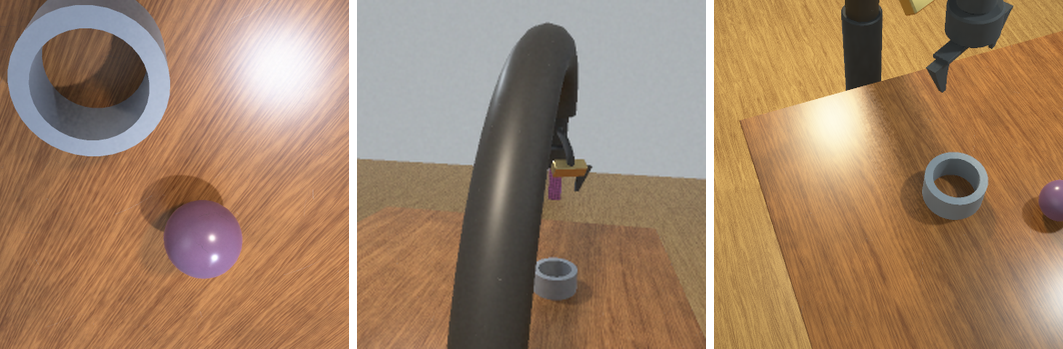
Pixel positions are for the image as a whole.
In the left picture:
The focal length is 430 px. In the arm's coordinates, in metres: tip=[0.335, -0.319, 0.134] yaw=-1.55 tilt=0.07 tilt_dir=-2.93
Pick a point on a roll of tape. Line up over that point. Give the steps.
Roll of tape: pixel (73, 118)
Spot straight below the gripper: (135, 30)
Offset right in the picture ≈ -0.044 m
Offset up in the picture ≈ -0.071 m
Picture right, in the arm's axes = (cos(yaw), sin(yaw)) = (cos(-1.55), sin(-1.55)) = (0.021, -1.000)
Picture up, in the arm's axes = (-sin(yaw), cos(yaw)) = (1.000, 0.021)
Move = offset right * picture right + offset up * picture up = -0.044 * (0.021, -1.000) + (-0.071) * (1.000, 0.021) = (-0.072, 0.043) m
Target = tip + move = (0.335, -0.319) + (-0.072, 0.043) = (0.263, -0.276) m
Distance to move = sqrt((-0.072)^2 + 0.043^2) = 0.084 m
Lined up to begin with (within 0.02 m)? 0.084 >= 0.02, so no
